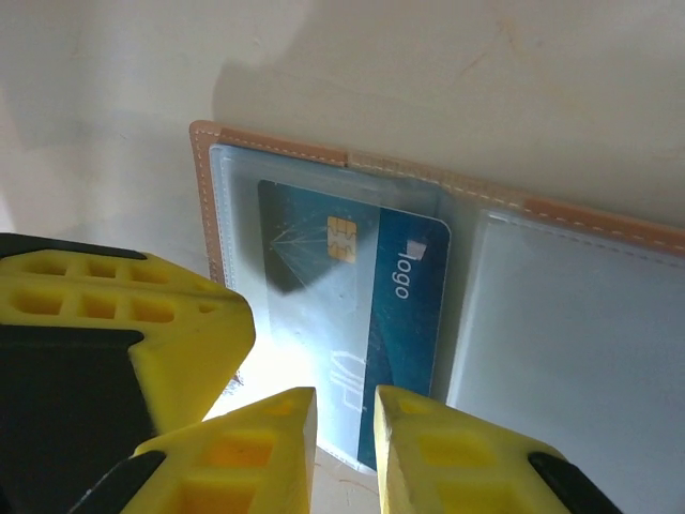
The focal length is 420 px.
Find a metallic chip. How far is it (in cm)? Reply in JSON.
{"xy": [340, 239], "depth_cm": 11.0}
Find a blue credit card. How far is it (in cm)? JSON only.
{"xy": [375, 311], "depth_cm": 11.2}
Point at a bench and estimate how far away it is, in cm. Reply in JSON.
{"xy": [450, 75], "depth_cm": 8.5}
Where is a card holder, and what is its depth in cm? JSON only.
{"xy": [279, 142], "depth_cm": 11.7}
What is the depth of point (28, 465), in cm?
8.8
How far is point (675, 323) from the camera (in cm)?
7.4
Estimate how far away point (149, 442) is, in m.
0.067
